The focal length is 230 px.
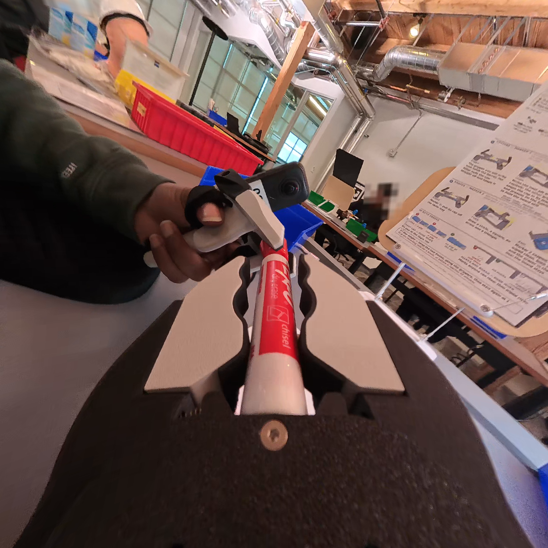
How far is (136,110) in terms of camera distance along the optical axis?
724 millimetres

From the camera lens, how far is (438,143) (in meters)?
4.006

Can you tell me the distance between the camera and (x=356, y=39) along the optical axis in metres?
3.910

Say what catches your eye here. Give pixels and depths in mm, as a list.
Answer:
- marker [274,335]: 75 mm

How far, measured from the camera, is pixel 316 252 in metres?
0.758

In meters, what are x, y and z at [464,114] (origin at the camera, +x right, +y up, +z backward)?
(2.940, 2.461, -3.543)

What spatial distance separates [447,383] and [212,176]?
0.462m

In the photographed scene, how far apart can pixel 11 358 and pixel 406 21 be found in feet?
18.222

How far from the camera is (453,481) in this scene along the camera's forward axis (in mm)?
43

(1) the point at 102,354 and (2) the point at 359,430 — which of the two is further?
(1) the point at 102,354

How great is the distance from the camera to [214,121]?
318.7cm

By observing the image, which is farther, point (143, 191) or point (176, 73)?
point (176, 73)

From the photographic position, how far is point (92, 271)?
0.205 metres

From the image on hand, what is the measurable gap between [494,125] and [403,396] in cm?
516.6

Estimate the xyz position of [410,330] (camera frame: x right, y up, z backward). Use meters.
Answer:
(0.353, -0.145, -0.595)

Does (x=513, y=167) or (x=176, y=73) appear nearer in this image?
(x=513, y=167)

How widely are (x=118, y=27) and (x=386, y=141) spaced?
4.893 meters

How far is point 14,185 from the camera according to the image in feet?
0.766
